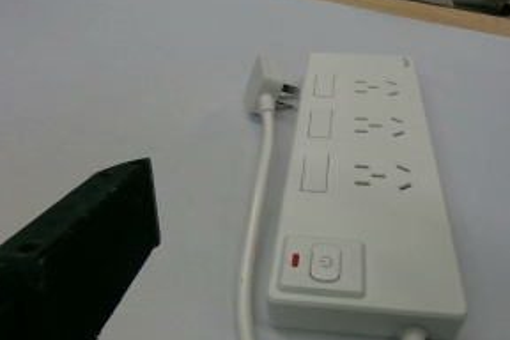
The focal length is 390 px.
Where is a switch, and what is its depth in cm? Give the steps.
Location: (324, 266)
Endpoints: (325, 245), (325, 282)
Span in the image = 282 - 245 = 37 px
True span ≈ 1.7 cm
Distance = focal length * true span / span in the image = 390 * 1.7 / 37 = 17.9 cm
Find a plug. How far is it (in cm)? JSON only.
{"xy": [268, 85], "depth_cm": 27.1}
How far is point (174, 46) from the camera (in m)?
0.38
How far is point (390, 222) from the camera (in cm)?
19.1
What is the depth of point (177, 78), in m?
0.33
